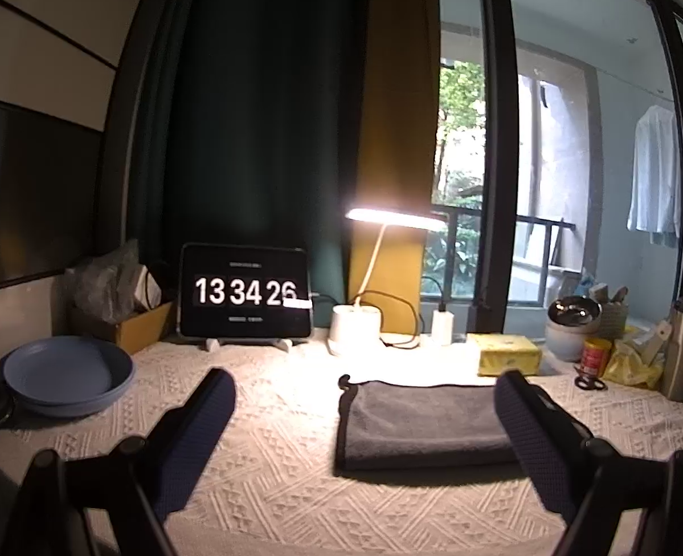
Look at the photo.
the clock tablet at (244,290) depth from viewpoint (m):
0.627
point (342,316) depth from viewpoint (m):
0.638
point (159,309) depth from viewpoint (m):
0.539
